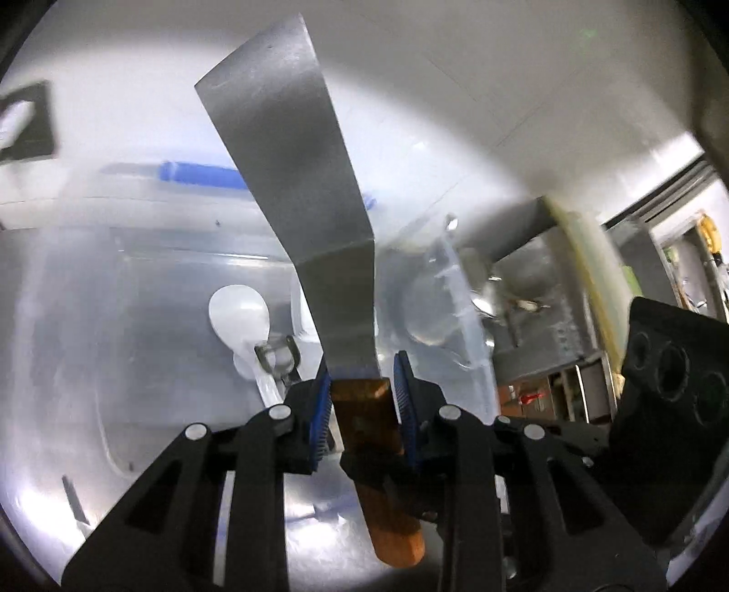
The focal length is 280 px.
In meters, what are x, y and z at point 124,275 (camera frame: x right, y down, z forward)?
(-0.261, -0.025, 0.224)

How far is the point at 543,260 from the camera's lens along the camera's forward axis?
383mm

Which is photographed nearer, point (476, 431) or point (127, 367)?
point (476, 431)

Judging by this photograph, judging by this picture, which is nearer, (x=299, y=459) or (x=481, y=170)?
(x=299, y=459)

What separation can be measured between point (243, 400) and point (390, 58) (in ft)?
1.11

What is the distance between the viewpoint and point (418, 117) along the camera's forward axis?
220 millimetres

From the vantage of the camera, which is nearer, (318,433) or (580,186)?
(318,433)

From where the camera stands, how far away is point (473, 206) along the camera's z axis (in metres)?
0.37

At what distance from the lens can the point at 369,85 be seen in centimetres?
18.3

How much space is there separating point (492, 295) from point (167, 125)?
1.289ft

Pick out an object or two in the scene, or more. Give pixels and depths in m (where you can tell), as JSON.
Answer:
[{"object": "white plastic spoon", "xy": [242, 314], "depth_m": 0.285}, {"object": "clear bin", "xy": [137, 255]}, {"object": "metal spatula", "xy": [296, 182]}, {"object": "wooden handle", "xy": [369, 421], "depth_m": 0.107}]

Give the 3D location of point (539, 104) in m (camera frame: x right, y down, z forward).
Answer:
(0.186, -0.205, 0.197)

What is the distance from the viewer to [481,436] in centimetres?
6.9

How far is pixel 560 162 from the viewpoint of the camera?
286 mm

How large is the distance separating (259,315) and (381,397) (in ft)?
0.73

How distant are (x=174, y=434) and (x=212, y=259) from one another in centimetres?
19.8

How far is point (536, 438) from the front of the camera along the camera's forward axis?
2.64 inches

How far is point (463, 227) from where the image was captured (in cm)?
40.6
